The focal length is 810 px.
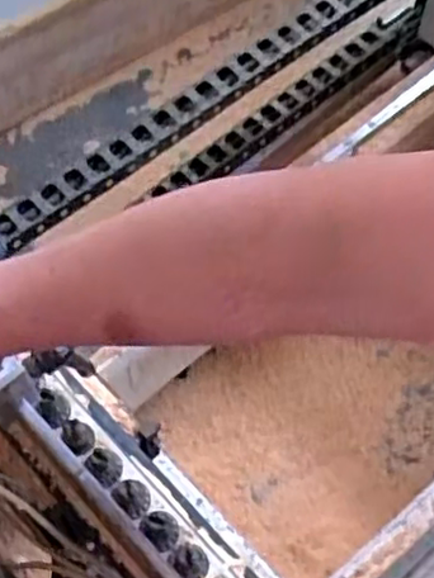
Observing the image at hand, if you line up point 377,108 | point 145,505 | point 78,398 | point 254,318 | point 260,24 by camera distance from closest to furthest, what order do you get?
point 254,318 < point 145,505 < point 78,398 < point 377,108 < point 260,24

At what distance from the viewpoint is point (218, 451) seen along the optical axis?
1405 millimetres

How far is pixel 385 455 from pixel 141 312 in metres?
1.114

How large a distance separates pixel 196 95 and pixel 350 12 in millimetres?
357

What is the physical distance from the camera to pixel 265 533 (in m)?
1.321

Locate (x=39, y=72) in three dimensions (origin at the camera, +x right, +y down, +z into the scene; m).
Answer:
(-0.346, -0.414, 1.628)

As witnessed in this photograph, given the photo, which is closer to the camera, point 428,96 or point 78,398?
point 78,398

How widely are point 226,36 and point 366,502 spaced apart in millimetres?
1067

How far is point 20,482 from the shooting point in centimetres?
62.6

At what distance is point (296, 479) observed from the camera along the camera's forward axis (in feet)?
4.499

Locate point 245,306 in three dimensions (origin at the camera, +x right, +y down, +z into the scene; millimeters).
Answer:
(12, 8, 363)

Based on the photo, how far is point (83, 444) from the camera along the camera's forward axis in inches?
23.30

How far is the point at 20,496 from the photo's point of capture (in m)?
0.624

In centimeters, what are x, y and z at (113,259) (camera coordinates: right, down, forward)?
(-4.7, -1.3, 37.2)

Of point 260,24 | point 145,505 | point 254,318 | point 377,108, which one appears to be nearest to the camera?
point 254,318

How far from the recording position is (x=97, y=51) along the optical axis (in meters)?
1.658

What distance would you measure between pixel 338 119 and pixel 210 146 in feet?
1.024

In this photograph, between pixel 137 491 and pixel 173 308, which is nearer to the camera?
pixel 173 308

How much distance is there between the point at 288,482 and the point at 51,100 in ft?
2.966

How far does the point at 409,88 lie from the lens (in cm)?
144.7

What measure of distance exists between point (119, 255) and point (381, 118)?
114.8cm

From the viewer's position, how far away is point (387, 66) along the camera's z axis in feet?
5.684

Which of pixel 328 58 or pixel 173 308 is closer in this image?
pixel 173 308
